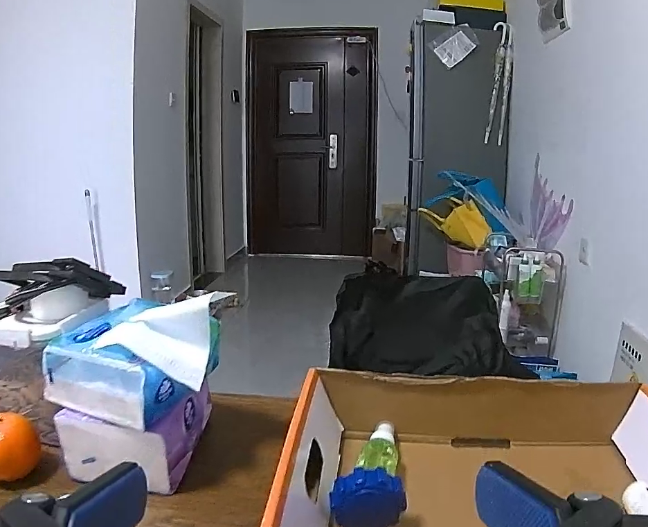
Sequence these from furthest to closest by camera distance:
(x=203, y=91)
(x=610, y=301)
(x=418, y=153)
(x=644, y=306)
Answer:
(x=203, y=91) > (x=418, y=153) > (x=610, y=301) > (x=644, y=306)

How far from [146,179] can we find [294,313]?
1213 millimetres

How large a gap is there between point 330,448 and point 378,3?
4640mm

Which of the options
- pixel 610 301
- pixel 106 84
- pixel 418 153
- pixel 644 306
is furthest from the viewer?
pixel 418 153

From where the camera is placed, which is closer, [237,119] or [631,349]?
[631,349]

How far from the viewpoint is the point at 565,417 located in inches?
17.48

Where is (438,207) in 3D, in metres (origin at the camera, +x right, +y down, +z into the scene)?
(0.624, -0.314, 2.786)

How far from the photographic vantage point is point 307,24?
4.387 metres

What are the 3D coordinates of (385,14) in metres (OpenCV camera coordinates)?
(0.554, -2.276, 4.300)

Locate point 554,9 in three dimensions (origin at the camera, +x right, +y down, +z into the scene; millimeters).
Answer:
(964, -1110, 1858)

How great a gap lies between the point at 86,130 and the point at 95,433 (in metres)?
2.563

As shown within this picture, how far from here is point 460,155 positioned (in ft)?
9.441

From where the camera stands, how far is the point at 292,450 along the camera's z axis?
0.324 m

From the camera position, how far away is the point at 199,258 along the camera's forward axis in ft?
12.280

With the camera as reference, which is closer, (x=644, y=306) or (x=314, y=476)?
(x=314, y=476)

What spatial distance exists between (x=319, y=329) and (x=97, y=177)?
1.500 m

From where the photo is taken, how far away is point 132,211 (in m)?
2.601

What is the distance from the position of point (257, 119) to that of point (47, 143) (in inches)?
93.29

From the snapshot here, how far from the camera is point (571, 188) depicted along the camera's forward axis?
6.083ft

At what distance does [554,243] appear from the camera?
202.6cm

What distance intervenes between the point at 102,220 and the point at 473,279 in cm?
200.0

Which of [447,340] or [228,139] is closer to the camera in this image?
[447,340]

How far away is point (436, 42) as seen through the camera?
8.983 feet
